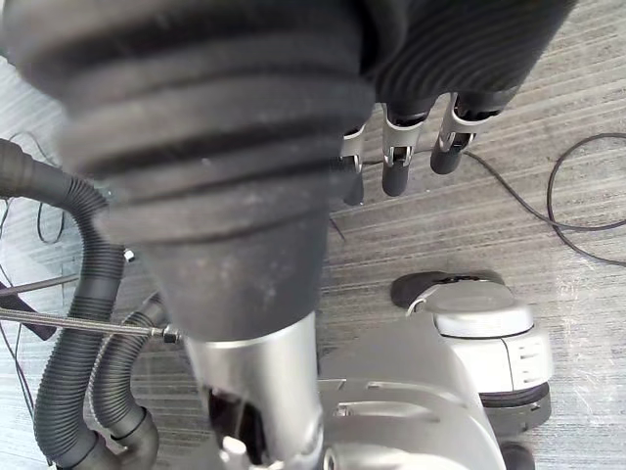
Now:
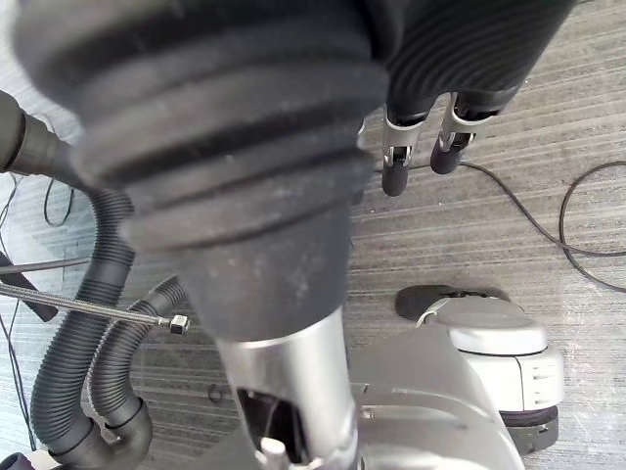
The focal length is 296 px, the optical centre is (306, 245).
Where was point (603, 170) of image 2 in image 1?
[587, 144]
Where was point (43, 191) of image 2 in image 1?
[35, 209]
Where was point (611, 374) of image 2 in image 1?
[609, 346]
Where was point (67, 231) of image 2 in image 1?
[62, 247]
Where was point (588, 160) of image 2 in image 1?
[572, 134]
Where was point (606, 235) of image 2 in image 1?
[595, 209]
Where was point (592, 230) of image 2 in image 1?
[580, 205]
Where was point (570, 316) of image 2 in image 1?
[564, 292]
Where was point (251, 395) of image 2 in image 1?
moved
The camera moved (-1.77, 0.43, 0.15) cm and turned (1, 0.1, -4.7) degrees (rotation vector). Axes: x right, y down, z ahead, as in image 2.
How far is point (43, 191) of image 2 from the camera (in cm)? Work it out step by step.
Same point in image 1: (35, 209)
Lens distortion: small
With the camera's turn undone = (35, 209) rotated by (-1, -0.1, 4.7) degrees = (38, 192)
Disparity in x = 38 − 43 = -5 px, too small to triangulate
Depth ≈ 105.2 cm
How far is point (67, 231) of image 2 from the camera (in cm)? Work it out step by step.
Same point in image 1: (62, 247)
Lens distortion: small
With the camera's turn undone = (62, 247) rotated by (-1, -0.1, 4.7) degrees = (62, 232)
Disparity in x = 62 − 67 = -5 px, too small to triangulate
Depth ≈ 97.2 cm
